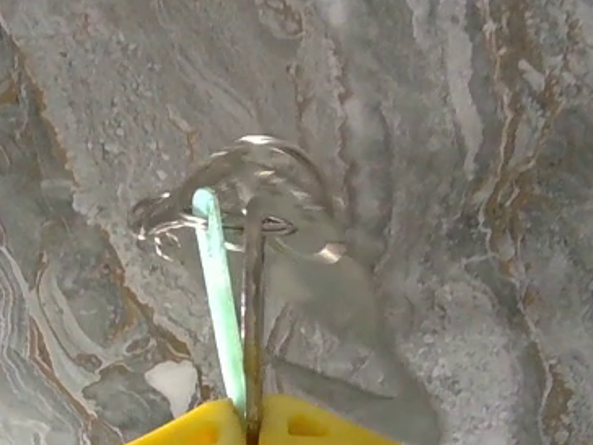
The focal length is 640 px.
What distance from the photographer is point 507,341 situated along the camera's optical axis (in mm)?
267

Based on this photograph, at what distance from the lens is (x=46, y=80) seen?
9.93 inches

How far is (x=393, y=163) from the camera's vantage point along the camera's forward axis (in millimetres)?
272

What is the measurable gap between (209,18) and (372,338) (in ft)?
0.492

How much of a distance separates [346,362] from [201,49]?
0.142 meters

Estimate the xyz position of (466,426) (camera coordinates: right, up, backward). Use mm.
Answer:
(66, -80, -259)

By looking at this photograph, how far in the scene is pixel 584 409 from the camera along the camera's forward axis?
0.268 meters

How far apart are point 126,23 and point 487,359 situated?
204mm

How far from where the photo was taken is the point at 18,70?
251mm

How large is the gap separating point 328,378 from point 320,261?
0.046 metres

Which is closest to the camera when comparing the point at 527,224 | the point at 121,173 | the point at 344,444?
the point at 344,444

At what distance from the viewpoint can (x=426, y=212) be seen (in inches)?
10.65

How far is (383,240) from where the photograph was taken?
26.6 centimetres

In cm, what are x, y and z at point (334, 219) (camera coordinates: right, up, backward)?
(1.5, 0.2, -26.3)

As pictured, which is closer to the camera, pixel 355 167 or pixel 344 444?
pixel 344 444

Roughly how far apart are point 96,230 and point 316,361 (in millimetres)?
100

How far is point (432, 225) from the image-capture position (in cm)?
27.0

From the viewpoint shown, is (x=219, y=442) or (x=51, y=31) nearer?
(x=219, y=442)

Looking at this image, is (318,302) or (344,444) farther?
(318,302)

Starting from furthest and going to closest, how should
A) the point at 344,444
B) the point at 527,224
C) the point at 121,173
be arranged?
the point at 527,224
the point at 121,173
the point at 344,444

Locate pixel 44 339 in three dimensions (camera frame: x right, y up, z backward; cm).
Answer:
(-9.6, -4.5, -23.7)

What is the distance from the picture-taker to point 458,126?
28.0 centimetres

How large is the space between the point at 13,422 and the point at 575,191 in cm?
24.7
